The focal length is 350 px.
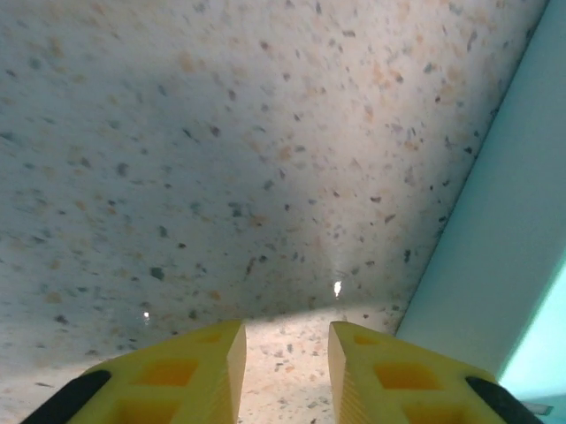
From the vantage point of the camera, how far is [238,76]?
8.2cm

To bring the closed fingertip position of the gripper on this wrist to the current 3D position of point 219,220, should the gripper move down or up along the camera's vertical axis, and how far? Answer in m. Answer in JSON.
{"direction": "up", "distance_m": 0.032}

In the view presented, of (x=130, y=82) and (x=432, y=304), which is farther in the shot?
(x=432, y=304)

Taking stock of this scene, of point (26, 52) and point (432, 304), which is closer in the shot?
point (26, 52)

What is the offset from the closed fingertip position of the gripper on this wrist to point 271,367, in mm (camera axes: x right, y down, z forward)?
(-5, 14, 13)

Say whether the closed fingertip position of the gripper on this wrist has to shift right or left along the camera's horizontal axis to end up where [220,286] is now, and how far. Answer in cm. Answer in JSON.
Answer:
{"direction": "left", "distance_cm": 1.9}

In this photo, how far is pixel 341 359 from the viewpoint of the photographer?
0.075 meters

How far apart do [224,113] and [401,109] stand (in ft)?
0.153

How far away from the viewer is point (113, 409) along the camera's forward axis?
5.5cm

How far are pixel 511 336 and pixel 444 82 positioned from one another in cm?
6.6

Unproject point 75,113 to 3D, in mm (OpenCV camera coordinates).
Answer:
(-47, -22, 77)

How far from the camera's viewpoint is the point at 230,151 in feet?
0.283

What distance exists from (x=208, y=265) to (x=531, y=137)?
8.9cm

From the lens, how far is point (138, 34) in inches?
2.97

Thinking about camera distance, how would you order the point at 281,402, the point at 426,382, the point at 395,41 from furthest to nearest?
the point at 281,402
the point at 395,41
the point at 426,382

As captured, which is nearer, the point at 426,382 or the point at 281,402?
the point at 426,382

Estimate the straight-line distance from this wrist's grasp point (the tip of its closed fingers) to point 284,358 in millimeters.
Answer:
17

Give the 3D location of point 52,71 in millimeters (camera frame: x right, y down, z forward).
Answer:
(-50, -30, 74)

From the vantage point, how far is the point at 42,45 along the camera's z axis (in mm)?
72

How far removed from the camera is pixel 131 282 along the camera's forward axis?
0.296ft

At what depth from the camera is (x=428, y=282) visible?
0.105m

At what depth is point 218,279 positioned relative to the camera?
0.095 m

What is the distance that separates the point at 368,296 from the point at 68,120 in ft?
0.304

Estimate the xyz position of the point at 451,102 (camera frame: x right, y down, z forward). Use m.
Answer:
(0.046, -0.030, 0.094)

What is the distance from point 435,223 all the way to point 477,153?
0.93 inches

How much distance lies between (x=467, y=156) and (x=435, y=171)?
11mm

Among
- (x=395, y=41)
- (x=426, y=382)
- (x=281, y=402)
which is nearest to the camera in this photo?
(x=426, y=382)
